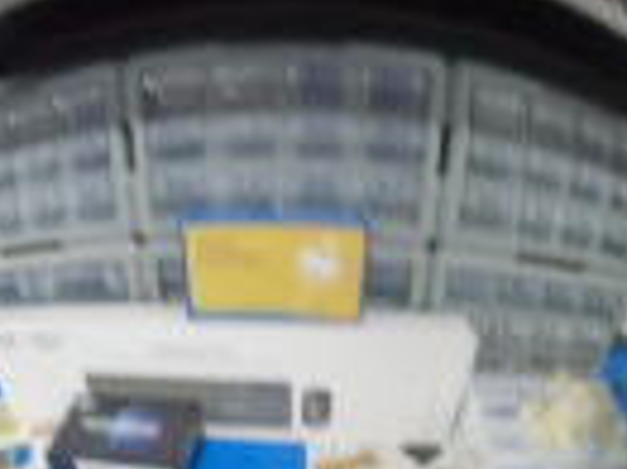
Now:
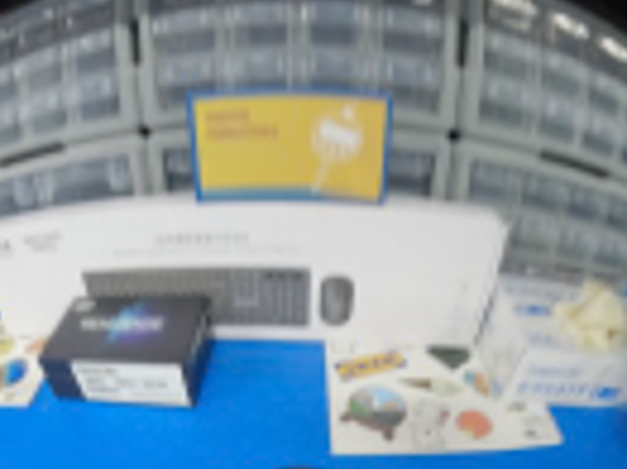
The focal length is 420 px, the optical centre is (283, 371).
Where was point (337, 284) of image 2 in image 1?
[317, 395]
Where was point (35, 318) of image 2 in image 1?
[39, 405]
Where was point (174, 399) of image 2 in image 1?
out of view
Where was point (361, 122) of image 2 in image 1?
[340, 251]
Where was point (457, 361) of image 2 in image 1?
[428, 457]
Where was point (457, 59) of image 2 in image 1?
[438, 169]
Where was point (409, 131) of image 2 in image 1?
[388, 246]
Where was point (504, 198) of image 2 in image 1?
[480, 300]
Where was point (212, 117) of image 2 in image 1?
[202, 243]
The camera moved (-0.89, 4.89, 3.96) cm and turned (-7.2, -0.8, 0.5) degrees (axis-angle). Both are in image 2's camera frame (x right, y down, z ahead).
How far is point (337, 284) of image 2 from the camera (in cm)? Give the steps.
In image 1: (317, 395)
Lens distortion: small
With the camera's turn undone = (317, 395) rotated by (7.2, 0.8, -0.5) degrees = (323, 342)
Disparity in y = 342 - 284 = 58 px
Pixels from centre = 342 - 371 = -29 px
Depth = (focal length * move down - pixels from centre * move ahead) / disparity = (420 * 4.89 - (-29) * 3.96) / 58 = (2053.8 - (-114.84)) / 58 = 2168.64 / 58 = 37.4 cm
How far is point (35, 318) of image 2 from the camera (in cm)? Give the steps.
In image 1: (39, 405)
Lens distortion: too large to triangulate
Depth by eye ≈ 41.6 cm
